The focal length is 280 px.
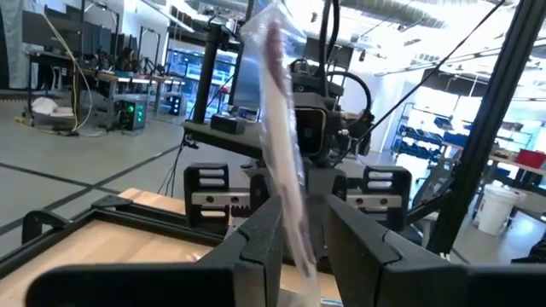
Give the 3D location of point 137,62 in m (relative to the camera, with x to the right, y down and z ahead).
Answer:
(-2.409, -1.639, 4.808)

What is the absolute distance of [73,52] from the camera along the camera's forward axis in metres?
3.77

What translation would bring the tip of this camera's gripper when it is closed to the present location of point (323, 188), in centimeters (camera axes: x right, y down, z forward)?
(2.5, 0.5, 9.1)

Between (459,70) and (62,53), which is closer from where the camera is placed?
(62,53)

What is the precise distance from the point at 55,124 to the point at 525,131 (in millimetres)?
6850

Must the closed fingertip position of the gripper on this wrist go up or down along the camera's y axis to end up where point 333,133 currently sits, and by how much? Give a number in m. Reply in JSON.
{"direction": "up", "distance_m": 0.038}

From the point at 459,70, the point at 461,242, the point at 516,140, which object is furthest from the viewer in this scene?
the point at 459,70

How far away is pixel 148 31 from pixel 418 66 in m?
4.77

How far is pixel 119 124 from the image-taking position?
4473 millimetres

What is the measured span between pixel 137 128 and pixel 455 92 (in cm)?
534.7

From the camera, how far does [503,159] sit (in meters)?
3.55

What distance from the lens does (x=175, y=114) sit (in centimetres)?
549.3

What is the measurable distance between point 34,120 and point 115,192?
236.9cm

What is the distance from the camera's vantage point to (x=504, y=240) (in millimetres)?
3519

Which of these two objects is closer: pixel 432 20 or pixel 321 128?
pixel 321 128

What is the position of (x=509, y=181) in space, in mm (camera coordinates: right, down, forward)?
(3183, 340, 3708)

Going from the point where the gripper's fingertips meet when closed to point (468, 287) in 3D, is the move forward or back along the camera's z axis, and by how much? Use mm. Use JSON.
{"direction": "back", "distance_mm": 73}

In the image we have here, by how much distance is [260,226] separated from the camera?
7.8cm

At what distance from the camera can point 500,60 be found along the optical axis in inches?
19.63

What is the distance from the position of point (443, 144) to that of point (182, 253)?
15.779 ft

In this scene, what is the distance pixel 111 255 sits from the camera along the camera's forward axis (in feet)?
1.59

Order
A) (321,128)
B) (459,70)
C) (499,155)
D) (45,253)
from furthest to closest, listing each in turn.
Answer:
(459,70) → (499,155) → (45,253) → (321,128)

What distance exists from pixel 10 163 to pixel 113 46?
9.246ft

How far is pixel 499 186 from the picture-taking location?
11.894 ft

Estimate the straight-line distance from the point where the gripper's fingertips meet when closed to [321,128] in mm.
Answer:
128

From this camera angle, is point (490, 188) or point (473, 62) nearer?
point (490, 188)

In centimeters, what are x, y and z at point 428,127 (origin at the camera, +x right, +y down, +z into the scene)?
(263.8, -49.4, 472.2)
